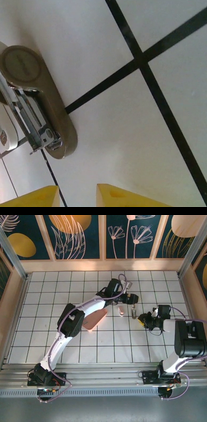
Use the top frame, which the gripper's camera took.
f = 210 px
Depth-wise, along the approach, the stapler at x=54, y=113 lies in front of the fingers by 3 centimetres.
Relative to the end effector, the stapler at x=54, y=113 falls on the left.
